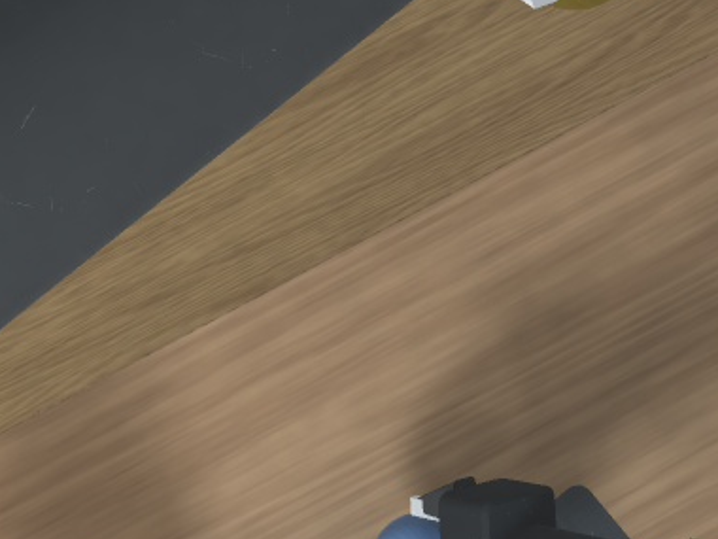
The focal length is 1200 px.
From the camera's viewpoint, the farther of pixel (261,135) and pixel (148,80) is pixel (261,135).
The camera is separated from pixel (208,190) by 1.7 m.
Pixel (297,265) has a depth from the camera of 1.6 m.
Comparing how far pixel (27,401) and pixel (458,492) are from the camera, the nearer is pixel (458,492).
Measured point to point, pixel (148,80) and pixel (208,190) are 1.4 m apart.
